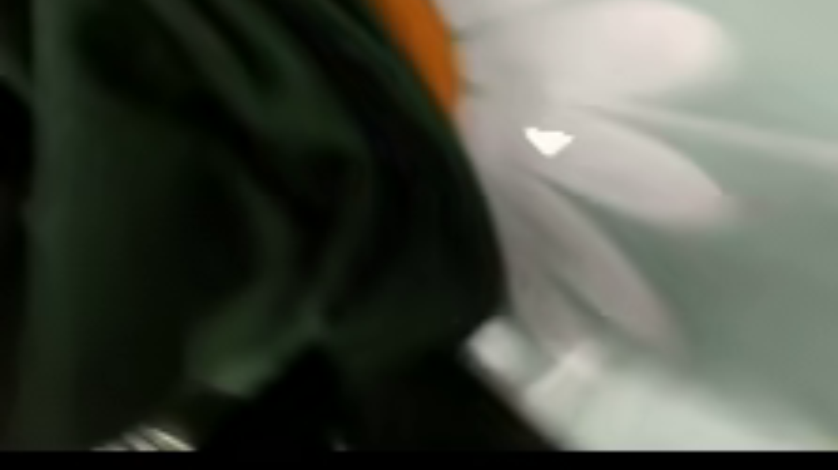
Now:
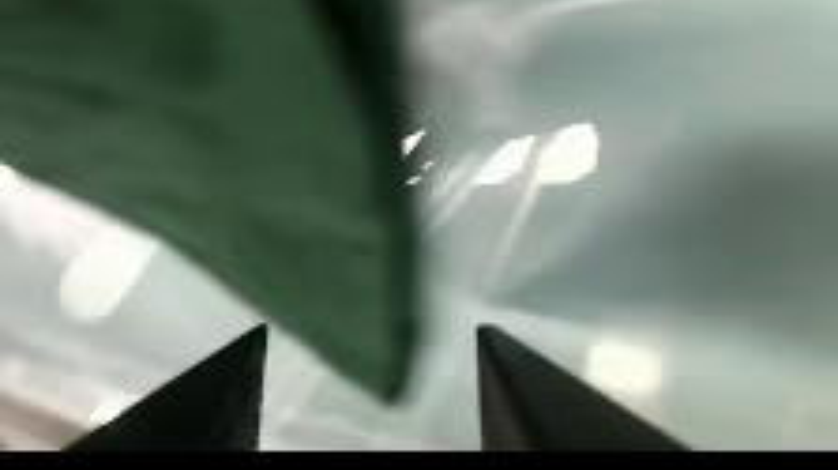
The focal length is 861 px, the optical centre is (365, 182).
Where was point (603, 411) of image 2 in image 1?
on the gripper
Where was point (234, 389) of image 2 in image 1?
on the gripper
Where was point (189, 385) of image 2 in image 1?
on the gripper
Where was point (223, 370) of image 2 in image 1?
on the gripper
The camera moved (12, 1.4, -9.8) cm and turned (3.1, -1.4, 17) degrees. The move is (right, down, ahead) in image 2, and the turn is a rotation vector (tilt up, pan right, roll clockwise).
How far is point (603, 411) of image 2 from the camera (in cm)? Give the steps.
Match in image 1: it moves with the camera, so can't triangulate
Estimated depth ≈ 14.4 cm
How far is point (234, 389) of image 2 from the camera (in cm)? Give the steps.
Match in image 1: it moves with the camera, so can't triangulate
Estimated depth ≈ 15.9 cm
